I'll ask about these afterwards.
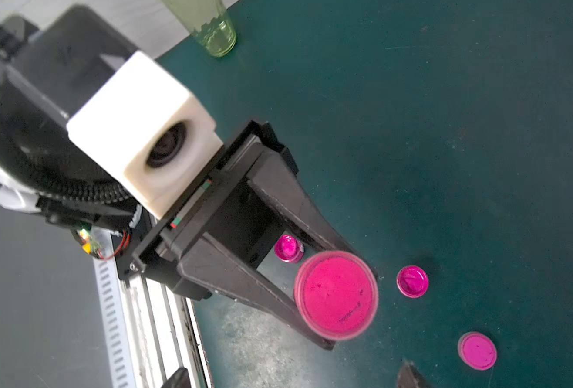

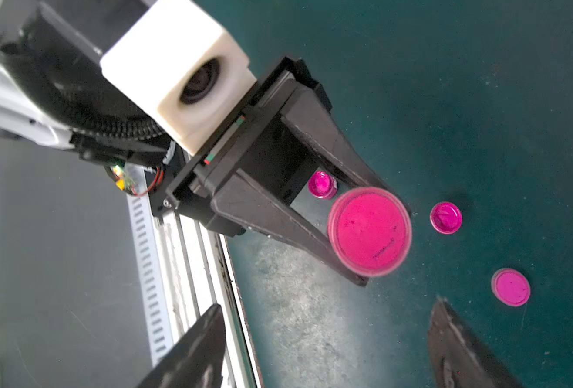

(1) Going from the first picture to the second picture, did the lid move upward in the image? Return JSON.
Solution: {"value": "yes"}
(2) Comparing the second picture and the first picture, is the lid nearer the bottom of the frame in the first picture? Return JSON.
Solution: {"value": "yes"}
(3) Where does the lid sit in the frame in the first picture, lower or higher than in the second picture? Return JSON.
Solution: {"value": "lower"}
